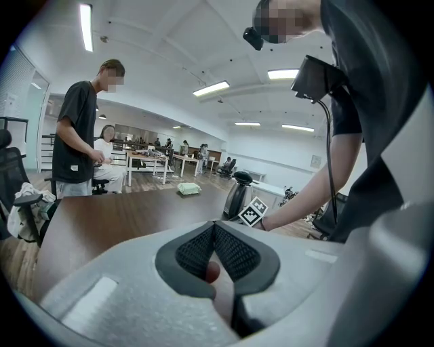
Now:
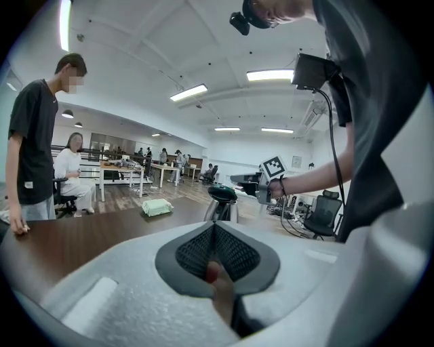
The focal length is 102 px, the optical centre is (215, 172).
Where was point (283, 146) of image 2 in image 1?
[304, 144]
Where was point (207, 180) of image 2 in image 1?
[224, 173]
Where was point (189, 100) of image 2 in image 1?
[211, 95]
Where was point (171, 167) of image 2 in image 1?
[192, 159]
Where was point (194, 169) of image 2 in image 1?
[213, 161]
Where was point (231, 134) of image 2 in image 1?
[251, 129]
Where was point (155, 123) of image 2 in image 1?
[177, 115]
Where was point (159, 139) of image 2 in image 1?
[180, 131]
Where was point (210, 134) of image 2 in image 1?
[230, 128]
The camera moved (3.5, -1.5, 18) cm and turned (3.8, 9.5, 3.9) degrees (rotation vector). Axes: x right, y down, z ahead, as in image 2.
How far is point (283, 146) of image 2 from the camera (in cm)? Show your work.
In image 1: (304, 144)
Lens distortion: too large to triangulate
Estimated depth ≈ 430.9 cm
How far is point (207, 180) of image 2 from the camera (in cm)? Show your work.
In image 1: (224, 173)
Lens distortion: small
Without the rotation = (224, 173) rotated by (-3.8, -9.5, -3.9) degrees = (207, 180)
Shift in x = 207 - 207 = 0 px, too small to triangulate
Estimated depth ≈ 557.0 cm
